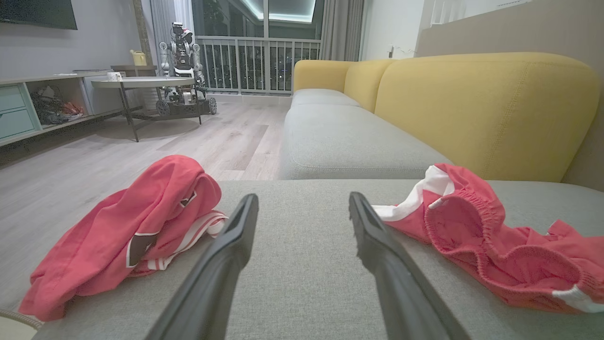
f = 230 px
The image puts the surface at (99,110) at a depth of two hundred centimetres.
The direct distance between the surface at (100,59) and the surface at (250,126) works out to one hundred seventy-two centimetres.
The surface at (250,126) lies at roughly two hundred forty-one centimetres from the camera.
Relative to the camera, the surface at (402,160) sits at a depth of seventy centimetres.
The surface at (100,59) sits two hundred thirty-three centimetres from the camera.
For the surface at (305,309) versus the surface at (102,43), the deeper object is the surface at (102,43).
